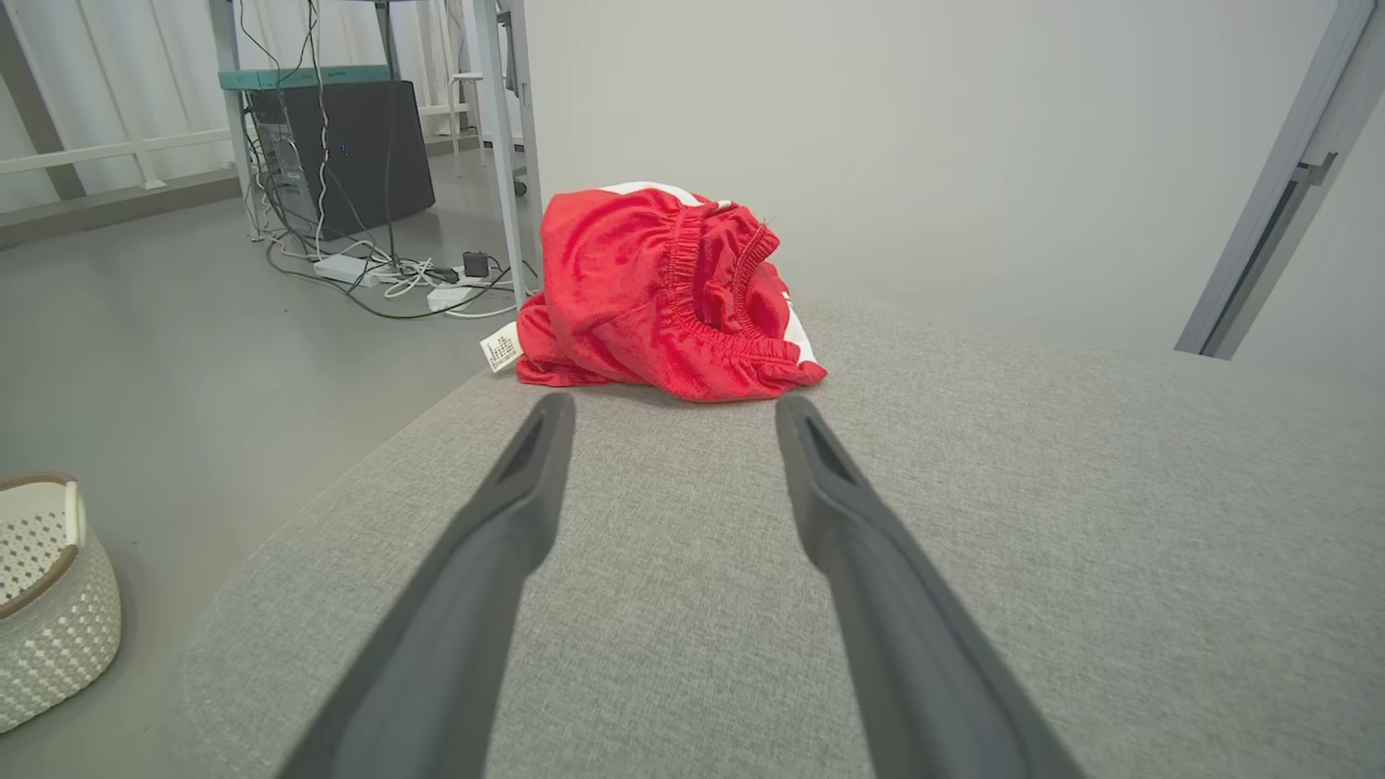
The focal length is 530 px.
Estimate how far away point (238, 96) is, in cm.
156.5
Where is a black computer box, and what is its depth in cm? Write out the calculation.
Position in the image: (286, 109)
Edges: (329, 85), (358, 232)
Apparent size = √((358 - 329)² + (232 - 85)²) = 150 px
Real size ≈ 45.4 cm
Distance from the camera = focal length × real size / apparent size = 530 × 45.4 / 150 = 160.4 cm
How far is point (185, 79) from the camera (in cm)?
199.0
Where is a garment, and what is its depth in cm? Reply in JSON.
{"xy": [661, 309], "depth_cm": 32.6}
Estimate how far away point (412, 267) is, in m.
1.683
